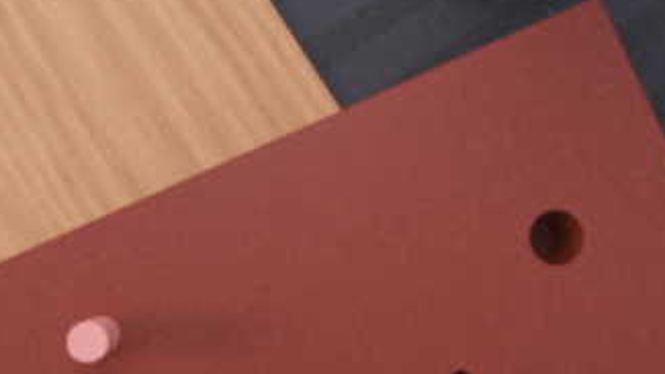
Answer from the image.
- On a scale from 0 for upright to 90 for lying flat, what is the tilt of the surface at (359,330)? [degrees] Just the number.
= 90
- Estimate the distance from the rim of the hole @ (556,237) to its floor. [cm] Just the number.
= 2.2
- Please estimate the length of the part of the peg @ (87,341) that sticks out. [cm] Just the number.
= 1.4
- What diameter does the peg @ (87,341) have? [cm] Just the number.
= 0.7
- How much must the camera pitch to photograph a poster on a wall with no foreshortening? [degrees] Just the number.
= 84
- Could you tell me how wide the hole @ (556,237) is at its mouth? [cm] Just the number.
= 1.2
